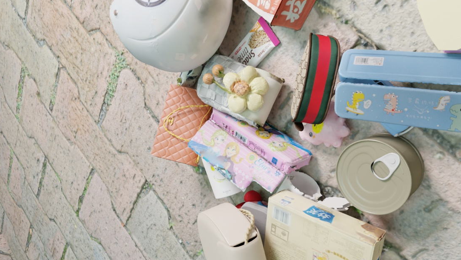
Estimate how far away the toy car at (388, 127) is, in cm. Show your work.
Endpoints: (344, 78), (398, 136)
Real size ≈ 13.1 cm
Apparent size = √((398 - 344)² + (136 - 78)²) = 79 px
Focal length ≈ 380 px
Depth = focal length · real size / apparent size = 380 · 13.1 / 79 = 63.0 cm
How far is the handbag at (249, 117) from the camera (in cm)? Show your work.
Endpoints: (202, 70), (274, 103)
Real size ≈ 16.0 cm
Apparent size = √((274 - 202)² + (103 - 70)²) = 79 px
Depth = focal length · real size / apparent size = 380 · 16.0 / 79 = 77.0 cm
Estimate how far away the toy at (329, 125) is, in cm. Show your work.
Endpoints: (298, 134), (334, 105)
Real size ≈ 8.4 cm
Apparent size = √((334 - 298)² + (134 - 105)²) = 46 px
Depth = focal length · real size / apparent size = 380 · 8.4 / 46 = 69.4 cm
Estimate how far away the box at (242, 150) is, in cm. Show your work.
Endpoints: (213, 110), (298, 168)
Real size ≈ 21.0 cm
Apparent size = √((298 - 213)² + (168 - 110)²) = 103 px
Depth = focal length · real size / apparent size = 380 · 21.0 / 103 = 77.5 cm
